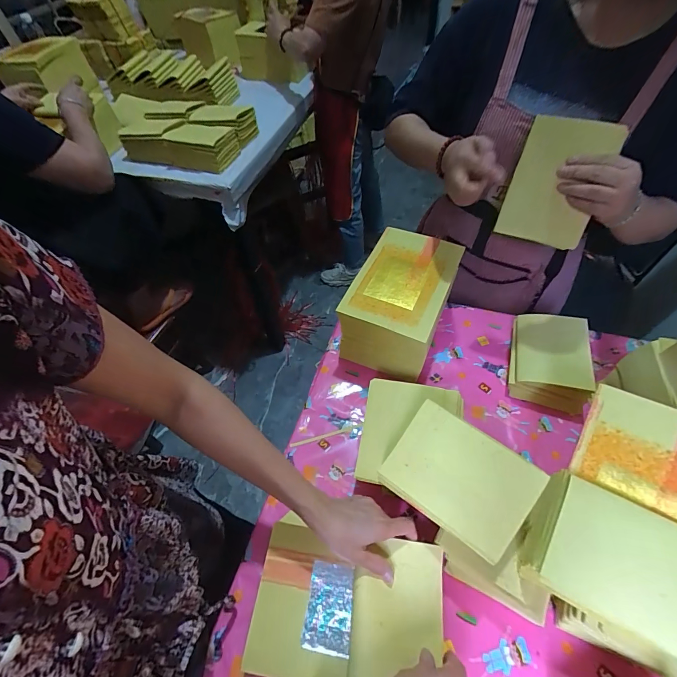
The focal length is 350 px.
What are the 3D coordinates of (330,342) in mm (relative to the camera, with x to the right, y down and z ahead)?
(-16, 9, 730)

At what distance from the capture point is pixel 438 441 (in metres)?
0.453

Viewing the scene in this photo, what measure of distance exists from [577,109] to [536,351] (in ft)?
1.241

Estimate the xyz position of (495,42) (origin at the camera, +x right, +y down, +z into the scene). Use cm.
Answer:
(27.4, -51.5, 61.5)

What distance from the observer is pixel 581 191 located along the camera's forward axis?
466 millimetres

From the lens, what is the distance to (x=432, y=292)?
60.2cm

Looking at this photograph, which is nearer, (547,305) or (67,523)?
(67,523)

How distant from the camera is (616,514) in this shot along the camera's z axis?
0.391 m

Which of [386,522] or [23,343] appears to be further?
[386,522]

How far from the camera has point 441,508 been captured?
0.427 m

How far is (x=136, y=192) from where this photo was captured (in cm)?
98.9

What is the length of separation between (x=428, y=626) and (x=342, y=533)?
15.3cm

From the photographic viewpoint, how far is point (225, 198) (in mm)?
1004

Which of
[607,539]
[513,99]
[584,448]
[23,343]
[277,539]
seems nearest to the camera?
[23,343]

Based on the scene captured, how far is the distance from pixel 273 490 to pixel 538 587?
1.111ft

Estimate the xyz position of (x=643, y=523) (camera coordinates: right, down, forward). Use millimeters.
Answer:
(329, 201, 382)

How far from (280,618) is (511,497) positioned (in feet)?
1.058

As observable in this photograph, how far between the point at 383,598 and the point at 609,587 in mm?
245

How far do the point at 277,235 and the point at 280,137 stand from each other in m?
0.731

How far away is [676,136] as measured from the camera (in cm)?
54.7

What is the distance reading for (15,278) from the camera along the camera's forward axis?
21.0 centimetres

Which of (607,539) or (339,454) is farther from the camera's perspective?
(339,454)

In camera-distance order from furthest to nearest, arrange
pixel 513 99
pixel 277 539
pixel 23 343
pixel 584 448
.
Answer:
pixel 513 99 → pixel 277 539 → pixel 584 448 → pixel 23 343
